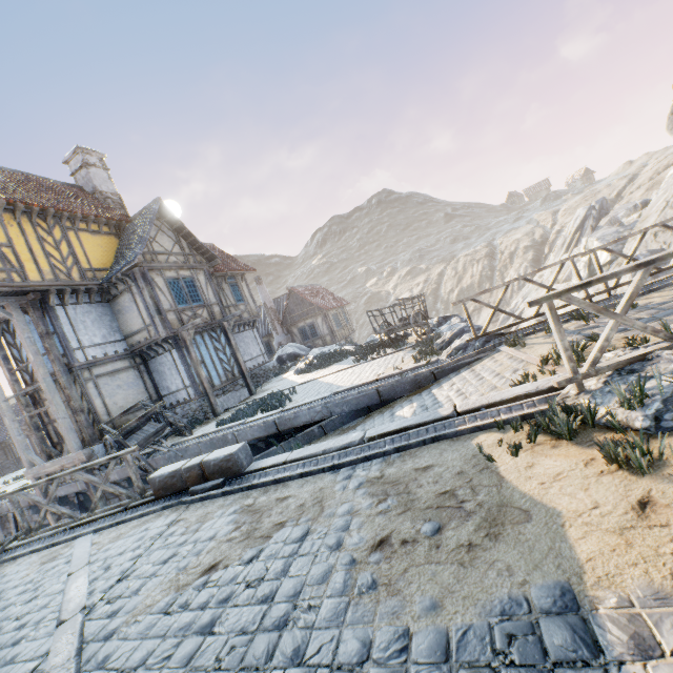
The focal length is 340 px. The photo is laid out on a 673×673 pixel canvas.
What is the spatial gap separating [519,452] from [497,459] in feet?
0.76

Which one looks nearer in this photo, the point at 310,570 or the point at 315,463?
the point at 310,570

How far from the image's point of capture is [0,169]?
45.6 feet

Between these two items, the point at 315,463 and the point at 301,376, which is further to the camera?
the point at 301,376

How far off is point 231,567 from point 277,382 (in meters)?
15.0

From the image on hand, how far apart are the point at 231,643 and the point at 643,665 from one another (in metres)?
2.60

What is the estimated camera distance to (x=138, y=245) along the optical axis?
13938mm

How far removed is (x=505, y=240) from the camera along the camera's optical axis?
197ft

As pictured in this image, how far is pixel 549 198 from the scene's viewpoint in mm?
76688

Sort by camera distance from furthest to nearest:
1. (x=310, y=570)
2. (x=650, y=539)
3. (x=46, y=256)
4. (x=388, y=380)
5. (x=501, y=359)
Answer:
(x=46, y=256), (x=388, y=380), (x=501, y=359), (x=310, y=570), (x=650, y=539)

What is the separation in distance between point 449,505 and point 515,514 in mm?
598

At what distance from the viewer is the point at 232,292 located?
20.4m

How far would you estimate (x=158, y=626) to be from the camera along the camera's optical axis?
3.11 meters

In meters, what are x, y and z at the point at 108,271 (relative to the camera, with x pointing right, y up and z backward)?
(-9.76, 2.77, -14.42)

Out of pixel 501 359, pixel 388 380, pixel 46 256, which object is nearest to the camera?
pixel 501 359

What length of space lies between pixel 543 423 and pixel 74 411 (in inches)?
584

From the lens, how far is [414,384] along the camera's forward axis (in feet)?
26.8

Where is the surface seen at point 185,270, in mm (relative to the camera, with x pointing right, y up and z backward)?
(-7182, 3128, -16016)

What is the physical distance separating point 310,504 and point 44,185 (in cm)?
1845

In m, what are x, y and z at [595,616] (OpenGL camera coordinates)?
(1.41, -1.52, -1.83)

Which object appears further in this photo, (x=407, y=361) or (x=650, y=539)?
(x=407, y=361)

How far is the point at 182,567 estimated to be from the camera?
3.93 metres

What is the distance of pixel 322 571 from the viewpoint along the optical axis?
2.97 m
